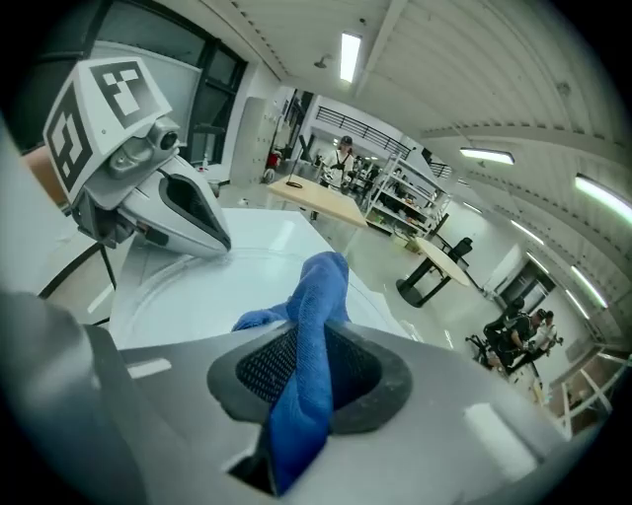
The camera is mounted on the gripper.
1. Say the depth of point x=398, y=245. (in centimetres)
roughly 357.2cm
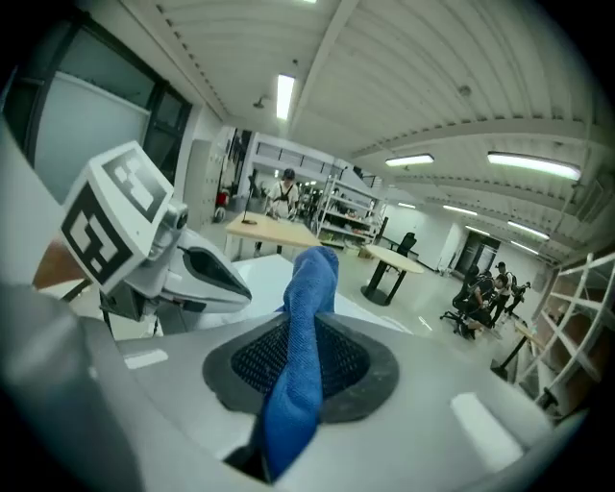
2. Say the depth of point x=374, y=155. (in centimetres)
roughly 305.7cm
